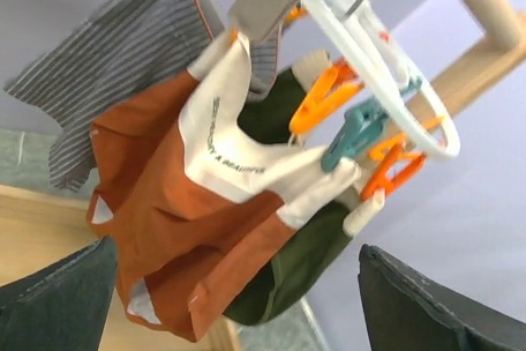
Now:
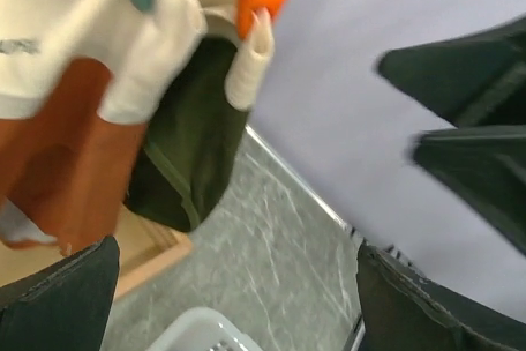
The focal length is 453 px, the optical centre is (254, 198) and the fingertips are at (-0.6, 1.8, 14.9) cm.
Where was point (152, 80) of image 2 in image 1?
[319, 199]
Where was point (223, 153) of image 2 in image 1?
[318, 265]
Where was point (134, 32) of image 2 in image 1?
[315, 179]
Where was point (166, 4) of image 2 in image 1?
[342, 168]
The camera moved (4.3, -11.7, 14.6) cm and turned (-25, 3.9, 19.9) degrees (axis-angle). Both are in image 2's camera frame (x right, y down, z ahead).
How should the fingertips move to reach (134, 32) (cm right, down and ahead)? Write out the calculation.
In image 1: (315, 179)
Lens distortion: small
Without the rotation = (315, 179) rotated by (25, -3.9, -19.9) degrees = (241, -50)
Parallax in x = 241 - 134 = 107 px
Pixels from centre = 241 - 254 = -13 px
Depth = (focal length × move right - pixels from centre × move ahead) / parallax = (453 × 4.3 - (-13) × 14.6) / 107 = (1947.9 - (-189.8)) / 107 = 2137.7 / 107 = 20.0 cm
Right of the camera = (x - centre x) × depth / focal length = (134 - 254) × 20.0 / 453 = -5.3 cm
Down from the camera = (y - centre y) × depth / focal length = (32 - 198) × 20.0 / 453 = -7.3 cm
Offset = (right, down, depth) - fingertips = (-5.3, -7.3, 20.0) - (-0.6, 1.8, 14.9) = (-4.7, -9.1, 5.1) cm
If I closed now, would that point be between the fingertips? no
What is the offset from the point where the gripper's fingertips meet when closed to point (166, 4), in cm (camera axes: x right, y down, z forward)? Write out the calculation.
In image 1: (342, 168)
Lens distortion: small
Without the rotation = (342, 168) rotated by (25, -3.9, -19.9) degrees = (266, -74)
Parallax in x = 266 - 166 = 100 px
Pixels from centre = 266 - 254 = 12 px
Depth = (focal length × move right - pixels from centre × move ahead) / parallax = (453 × 4.3 - 12 × 14.6) / 100 = (1947.9 - 175.2) / 100 = 1772.7 / 100 = 17.7 cm
Right of the camera = (x - centre x) × depth / focal length = (166 - 254) × 17.7 / 453 = -3.4 cm
Down from the camera = (y - centre y) × depth / focal length = (4 - 198) × 17.7 / 453 = -7.6 cm
Offset = (right, down, depth) - fingertips = (-3.4, -7.6, 17.7) - (-0.6, 1.8, 14.9) = (-2.8, -9.4, 2.8) cm
If I closed now, would that point be between the fingertips? no
